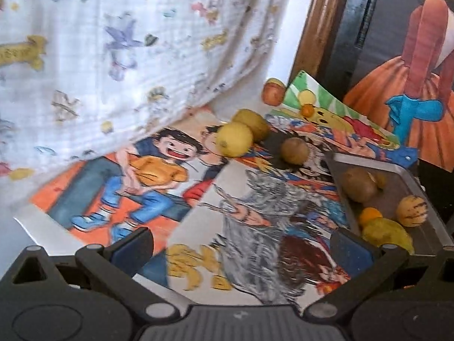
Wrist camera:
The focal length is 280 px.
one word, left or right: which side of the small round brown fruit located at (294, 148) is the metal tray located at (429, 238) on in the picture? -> Right.
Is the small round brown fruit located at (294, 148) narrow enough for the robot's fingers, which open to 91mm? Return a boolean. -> True
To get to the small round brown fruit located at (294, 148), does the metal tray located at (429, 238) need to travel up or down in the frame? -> Up.
